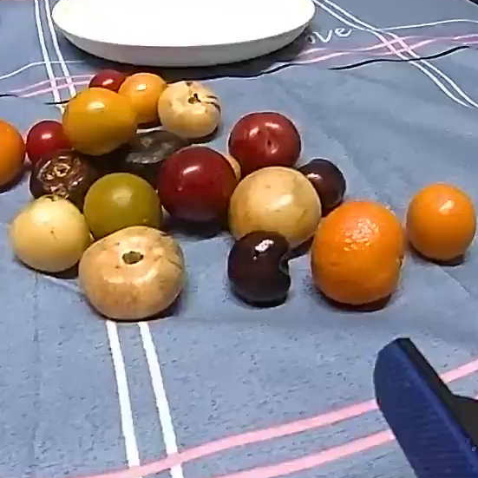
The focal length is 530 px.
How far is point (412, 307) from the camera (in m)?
0.219
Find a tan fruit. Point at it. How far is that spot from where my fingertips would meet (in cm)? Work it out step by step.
Where the fingertips would meet: at (159, 329), depth ≈ 13.1 cm
Tan fruit: at (127, 271), depth ≈ 22.4 cm
Forward = object depth − fingertip depth = 22.4 − 13.1 = 9.3 cm
Right of the fingertips ≈ -1.3 cm
Down from the fingertips ≈ 0.0 cm
Straight-line distance = √(forward² + right² + down²) = √(9.3² + (-1.3)² + 0.0²) = 9.4 cm
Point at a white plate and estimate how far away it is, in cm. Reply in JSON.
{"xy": [176, 17], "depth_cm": 54.0}
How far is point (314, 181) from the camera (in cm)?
27.6
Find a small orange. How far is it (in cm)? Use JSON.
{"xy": [359, 240], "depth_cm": 21.2}
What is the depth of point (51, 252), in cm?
24.6
